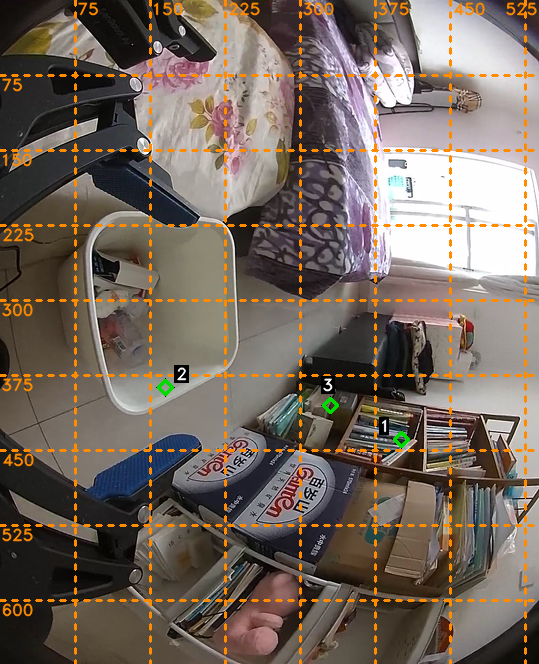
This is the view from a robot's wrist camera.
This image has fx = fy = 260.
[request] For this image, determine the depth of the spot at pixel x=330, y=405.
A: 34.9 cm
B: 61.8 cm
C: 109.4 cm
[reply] C
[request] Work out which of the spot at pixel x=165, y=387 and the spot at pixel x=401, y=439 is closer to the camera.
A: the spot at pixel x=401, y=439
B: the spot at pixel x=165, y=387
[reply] B
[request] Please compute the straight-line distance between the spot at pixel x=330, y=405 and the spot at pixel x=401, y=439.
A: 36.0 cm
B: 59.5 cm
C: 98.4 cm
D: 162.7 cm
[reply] A
